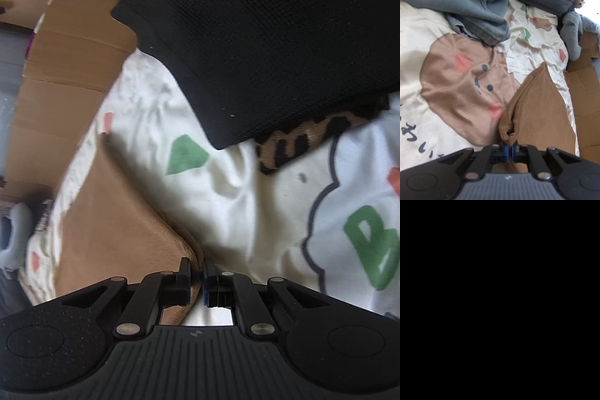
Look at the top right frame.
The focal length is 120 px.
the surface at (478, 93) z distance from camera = 161 mm
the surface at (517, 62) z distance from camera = 279 mm
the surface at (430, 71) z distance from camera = 122 mm
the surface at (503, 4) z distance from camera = 243 mm
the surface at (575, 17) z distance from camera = 425 mm
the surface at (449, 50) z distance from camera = 142 mm
